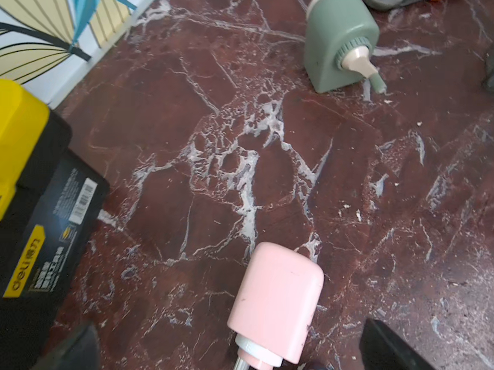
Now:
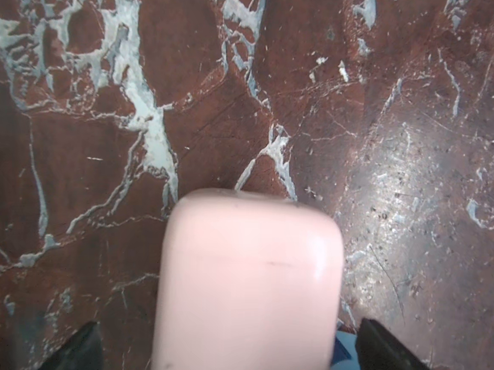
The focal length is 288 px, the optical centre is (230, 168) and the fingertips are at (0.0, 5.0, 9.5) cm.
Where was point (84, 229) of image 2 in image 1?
[201, 256]
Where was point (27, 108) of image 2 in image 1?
[194, 190]
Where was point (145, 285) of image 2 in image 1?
[222, 297]
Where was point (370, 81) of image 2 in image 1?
[374, 225]
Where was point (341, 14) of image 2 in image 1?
[362, 185]
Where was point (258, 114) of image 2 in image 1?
[305, 224]
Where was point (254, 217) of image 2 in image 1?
[290, 256]
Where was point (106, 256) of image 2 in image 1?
[207, 274]
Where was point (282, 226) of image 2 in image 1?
[301, 263]
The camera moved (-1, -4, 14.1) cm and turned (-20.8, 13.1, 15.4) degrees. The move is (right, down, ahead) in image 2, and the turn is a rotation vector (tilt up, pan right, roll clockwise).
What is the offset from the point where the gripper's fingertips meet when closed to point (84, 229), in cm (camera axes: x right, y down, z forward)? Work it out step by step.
In image 1: (201, 256)
Lens distortion: small, but non-square pixels can throw off triangulation
Estimated depth: about 15.4 cm
Right of the camera: about -7.8 cm
Down from the camera: about 3.1 cm
From the fingertips = (right, down, depth) - fingertips = (-7.8, 3.1, 15.4) - (0.0, 5.0, 9.5) = (-7.8, -1.9, 5.9) cm
Between the fingers? no
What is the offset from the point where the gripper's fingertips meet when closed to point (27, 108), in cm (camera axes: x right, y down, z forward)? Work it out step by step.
In image 1: (194, 190)
Lens distortion: small
With the camera's turn undone = (194, 190) rotated by (20.8, -13.1, -15.4) degrees = (115, 102)
Disparity in x = 115 - 27 = 88 px
Pixels from centre = 115 - 230 = -115 px
Depth = (focal length * move right - pixels from centre * move ahead) / disparity = (288 * (-1) - (-115) * 14.1) / 88 = (-288 - (-1621.5)) / 88 = 1333.5 / 88 = 15.2 cm
Right of the camera: about -10.8 cm
Down from the camera: about -3.0 cm
From the fingertips = (right, down, depth) - fingertips = (-10.8, -3.0, 15.2) - (0.0, 5.0, 9.5) = (-10.8, -8.0, 5.7) cm
Between the fingers? no
